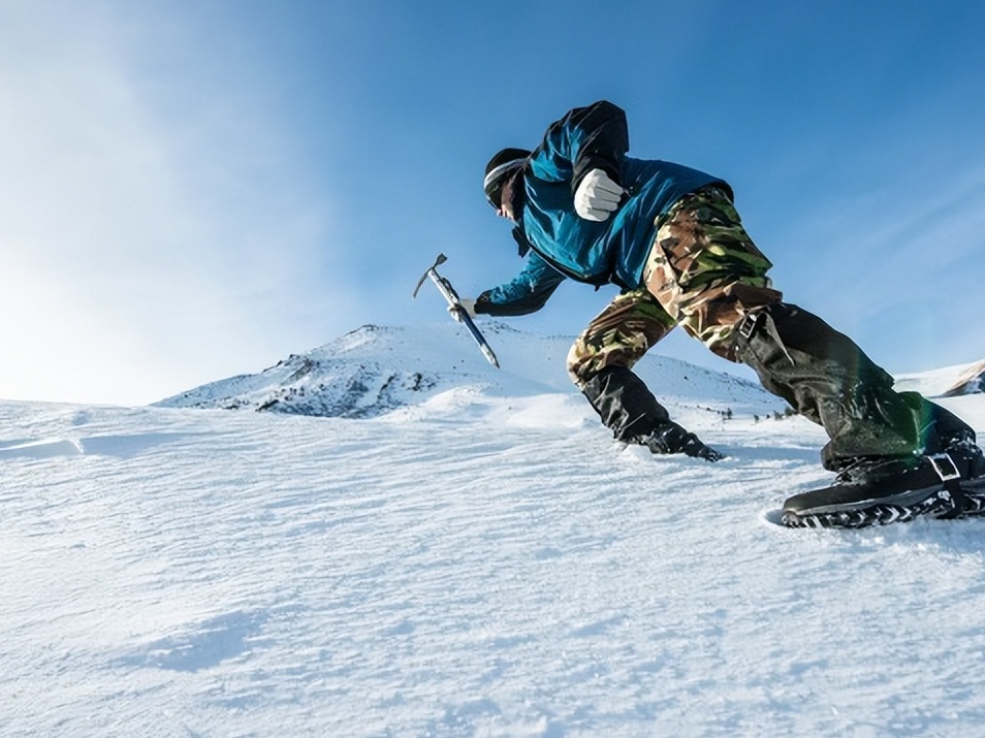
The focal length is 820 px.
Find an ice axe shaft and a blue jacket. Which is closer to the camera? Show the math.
Ice axe shaft: pixel (456, 307), depth ≈ 347.9 cm
Blue jacket: pixel (573, 233), depth ≈ 255.7 cm
Depths: 255.7 < 347.9
Answer: blue jacket
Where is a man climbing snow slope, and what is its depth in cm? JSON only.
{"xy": [720, 311], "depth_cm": 199.8}
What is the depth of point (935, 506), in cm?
168.7
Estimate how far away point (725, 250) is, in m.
2.05
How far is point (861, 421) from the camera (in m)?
1.77
